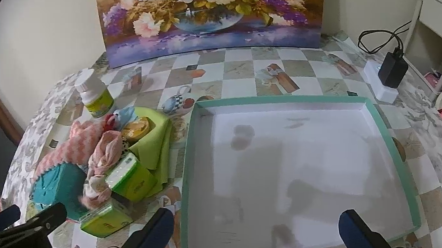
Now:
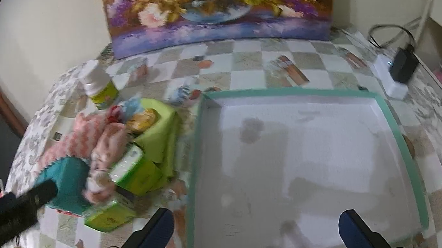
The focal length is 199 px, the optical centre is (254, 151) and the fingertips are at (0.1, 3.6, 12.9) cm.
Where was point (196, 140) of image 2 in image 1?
[189, 147]
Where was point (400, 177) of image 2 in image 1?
[391, 179]
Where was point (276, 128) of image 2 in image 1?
[267, 135]
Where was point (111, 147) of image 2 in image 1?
[107, 154]
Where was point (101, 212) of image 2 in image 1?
[97, 217]
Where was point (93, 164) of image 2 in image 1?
[89, 171]
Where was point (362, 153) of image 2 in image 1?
[353, 157]
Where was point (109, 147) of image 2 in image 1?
[105, 154]
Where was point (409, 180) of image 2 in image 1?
[400, 182]
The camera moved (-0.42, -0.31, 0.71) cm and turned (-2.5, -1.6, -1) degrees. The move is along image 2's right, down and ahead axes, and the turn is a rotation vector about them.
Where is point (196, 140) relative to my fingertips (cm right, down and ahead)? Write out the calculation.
Same point in image 1: (189, 147)
Lens distortion: small
With the camera's turn undone = (189, 147) rotated by (2.5, 1.6, 1) degrees = (195, 137)
Parallax in y = 137 - 140 = -3 px, too small to triangulate
Depth by eye: about 24.8 cm
Right of the camera: about -7.5 cm
Down from the camera: about -1.5 cm
Offset = (right, down, depth) - fingertips = (-7.5, -1.5, 24.8) - (0.1, 3.6, 12.9) = (-7.6, -5.1, 11.9) cm
Between the fingers? no
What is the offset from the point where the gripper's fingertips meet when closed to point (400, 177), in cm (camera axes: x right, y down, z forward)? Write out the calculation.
Same point in image 1: (391, 179)
Lens distortion: too large to triangulate
Depth by eye: about 23.6 cm
Right of the camera: about 21.8 cm
Down from the camera: about 3.8 cm
Offset = (right, down, depth) - fingertips = (21.8, 3.8, 23.6) - (0.1, 3.6, 12.9) = (21.7, 0.2, 10.7) cm
Between the fingers? no
